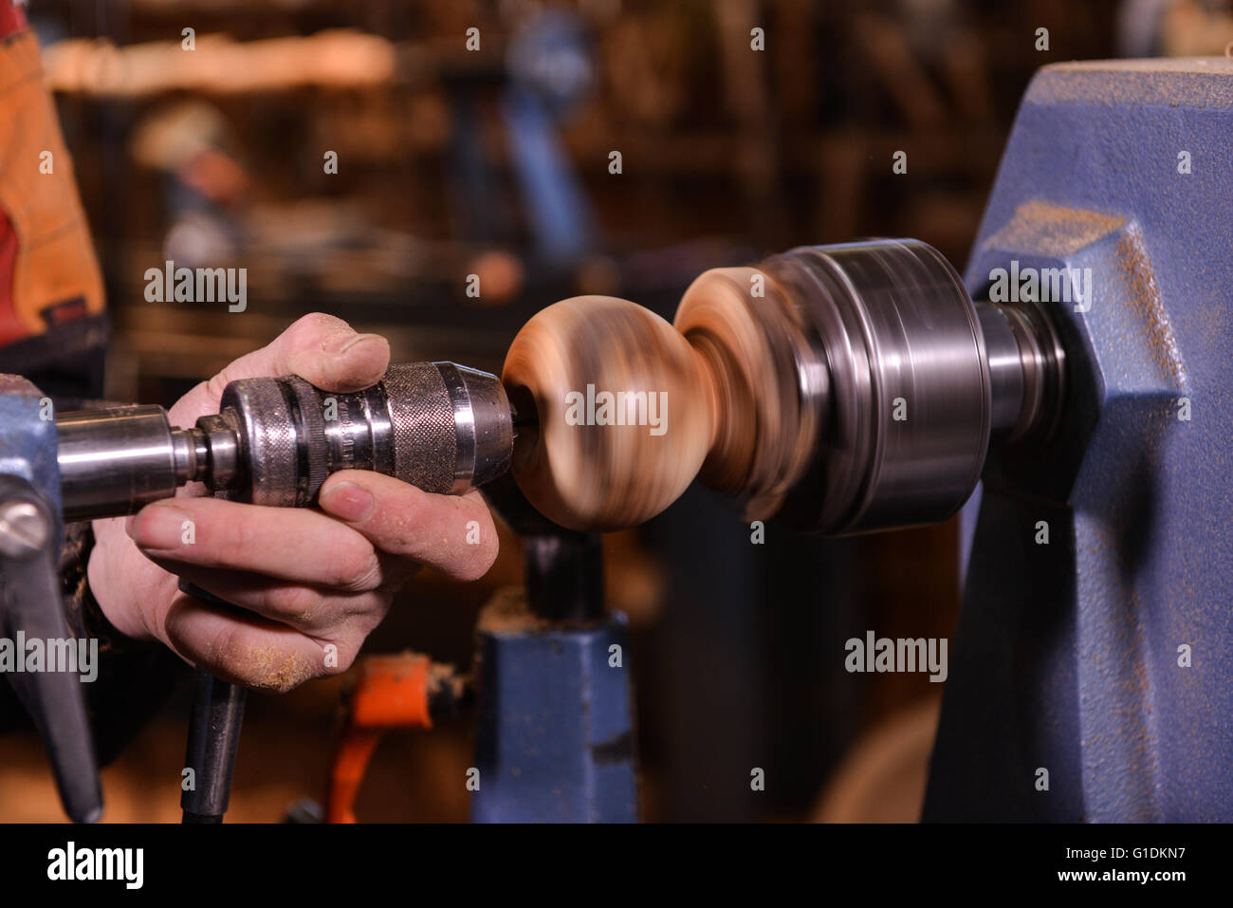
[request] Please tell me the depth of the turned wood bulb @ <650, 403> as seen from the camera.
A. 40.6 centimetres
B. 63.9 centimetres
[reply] B.
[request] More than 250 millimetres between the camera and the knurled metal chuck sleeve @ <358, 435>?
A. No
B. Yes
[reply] B.
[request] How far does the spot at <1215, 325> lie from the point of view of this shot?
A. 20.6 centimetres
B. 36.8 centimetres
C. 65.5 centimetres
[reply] C.
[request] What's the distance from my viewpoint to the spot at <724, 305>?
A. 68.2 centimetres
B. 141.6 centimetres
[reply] A.
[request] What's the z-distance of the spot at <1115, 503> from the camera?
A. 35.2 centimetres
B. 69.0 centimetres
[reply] B.
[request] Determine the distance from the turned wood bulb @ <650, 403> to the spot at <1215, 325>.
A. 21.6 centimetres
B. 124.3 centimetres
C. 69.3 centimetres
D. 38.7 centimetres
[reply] A.
